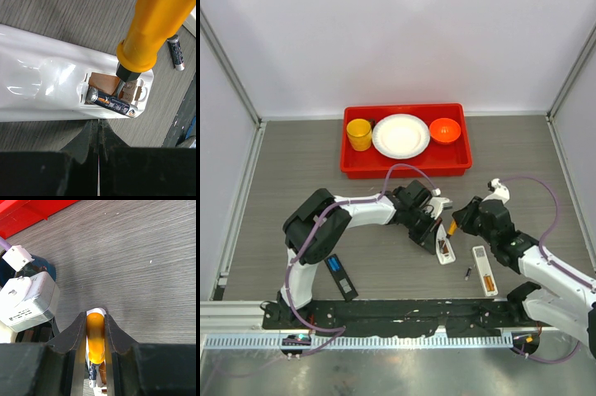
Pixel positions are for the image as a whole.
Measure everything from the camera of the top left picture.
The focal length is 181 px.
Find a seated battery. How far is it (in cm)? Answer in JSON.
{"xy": [113, 103], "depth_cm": 12.3}
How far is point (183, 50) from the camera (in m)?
0.209
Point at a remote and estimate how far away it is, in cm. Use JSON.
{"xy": [28, 74], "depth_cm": 9.4}
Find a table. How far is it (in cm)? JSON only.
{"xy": [46, 10], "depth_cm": 10.5}
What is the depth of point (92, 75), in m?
0.119
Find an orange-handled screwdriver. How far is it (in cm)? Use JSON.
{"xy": [156, 28], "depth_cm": 5.9}
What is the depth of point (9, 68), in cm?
8.8
